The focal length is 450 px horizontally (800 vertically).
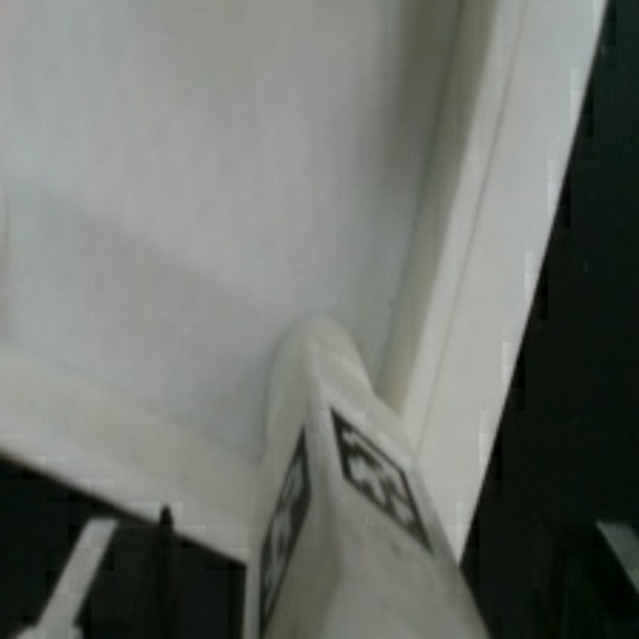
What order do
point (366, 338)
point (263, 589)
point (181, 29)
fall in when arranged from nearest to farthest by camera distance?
point (263, 589) < point (181, 29) < point (366, 338)

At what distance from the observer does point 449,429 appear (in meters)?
0.13

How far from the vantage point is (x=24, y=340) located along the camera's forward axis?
0.14 metres

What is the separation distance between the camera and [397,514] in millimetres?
86

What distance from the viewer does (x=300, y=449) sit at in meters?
0.10

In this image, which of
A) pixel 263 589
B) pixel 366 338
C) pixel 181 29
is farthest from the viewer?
pixel 366 338

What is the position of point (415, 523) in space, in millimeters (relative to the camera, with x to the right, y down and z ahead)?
(16, 21, 82)

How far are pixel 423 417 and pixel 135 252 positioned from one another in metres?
0.09

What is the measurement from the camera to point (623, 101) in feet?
0.49

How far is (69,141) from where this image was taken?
0.13m

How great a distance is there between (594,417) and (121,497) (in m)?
0.16

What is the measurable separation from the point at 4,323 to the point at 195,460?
63mm

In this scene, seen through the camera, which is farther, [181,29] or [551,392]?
[551,392]

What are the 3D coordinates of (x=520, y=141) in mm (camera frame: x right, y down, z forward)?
(52, -26, 121)

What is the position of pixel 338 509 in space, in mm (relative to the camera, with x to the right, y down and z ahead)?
(2, 18, 74)

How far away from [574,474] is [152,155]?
0.16m

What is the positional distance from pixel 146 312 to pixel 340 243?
0.06 metres

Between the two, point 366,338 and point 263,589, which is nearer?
point 263,589

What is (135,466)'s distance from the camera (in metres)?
0.13

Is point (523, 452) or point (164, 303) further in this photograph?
point (523, 452)

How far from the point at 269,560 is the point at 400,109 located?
0.293 feet

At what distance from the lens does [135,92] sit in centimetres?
13.3

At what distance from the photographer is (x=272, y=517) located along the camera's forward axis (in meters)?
0.09
